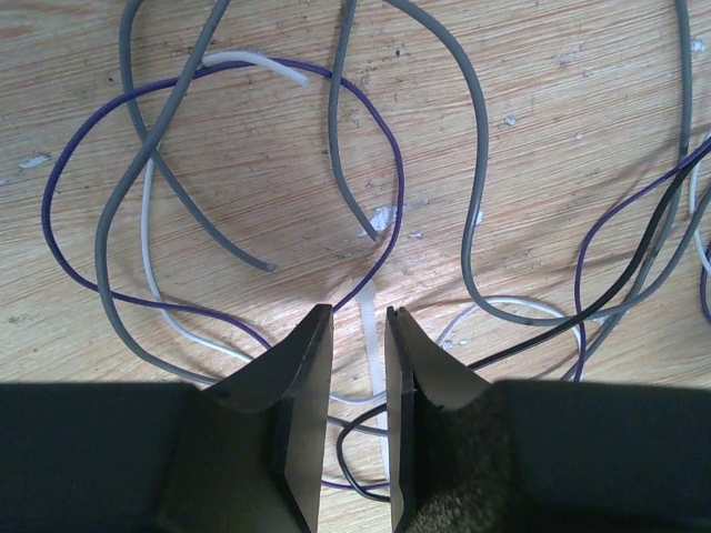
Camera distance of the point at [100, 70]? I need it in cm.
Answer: 11.8 centimeters.
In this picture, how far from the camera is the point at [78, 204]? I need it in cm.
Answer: 13.2 centimeters.
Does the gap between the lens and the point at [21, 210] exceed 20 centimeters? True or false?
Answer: False.
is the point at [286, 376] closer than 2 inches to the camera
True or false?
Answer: False.
